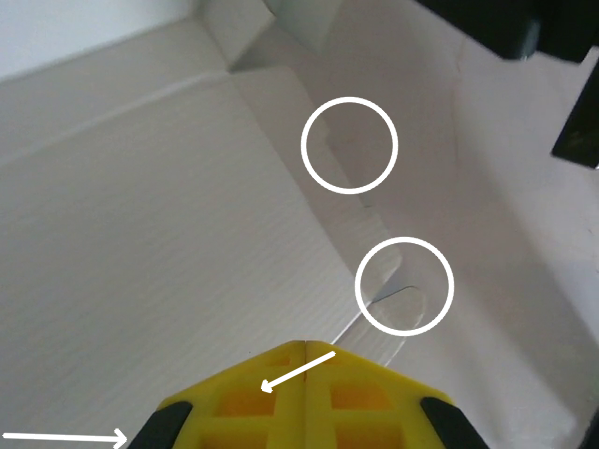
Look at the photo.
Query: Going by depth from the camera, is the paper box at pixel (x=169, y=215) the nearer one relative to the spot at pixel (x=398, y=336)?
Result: Yes.
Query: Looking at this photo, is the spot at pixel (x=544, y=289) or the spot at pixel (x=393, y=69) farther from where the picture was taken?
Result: spot at pixel (x=544, y=289)
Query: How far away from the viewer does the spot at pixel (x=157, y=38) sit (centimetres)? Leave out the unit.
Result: 15.2
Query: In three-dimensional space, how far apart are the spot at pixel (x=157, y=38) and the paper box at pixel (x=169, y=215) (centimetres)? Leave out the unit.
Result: 7.5
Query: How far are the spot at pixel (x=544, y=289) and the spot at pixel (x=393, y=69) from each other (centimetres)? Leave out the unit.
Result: 19.4
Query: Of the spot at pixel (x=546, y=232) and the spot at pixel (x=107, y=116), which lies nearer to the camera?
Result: spot at pixel (x=107, y=116)
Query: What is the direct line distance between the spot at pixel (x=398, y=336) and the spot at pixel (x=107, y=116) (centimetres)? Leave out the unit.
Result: 16.9
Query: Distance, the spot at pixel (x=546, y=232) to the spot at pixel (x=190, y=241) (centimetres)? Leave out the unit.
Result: 26.9
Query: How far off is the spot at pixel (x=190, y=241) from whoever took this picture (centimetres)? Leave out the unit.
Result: 14.7
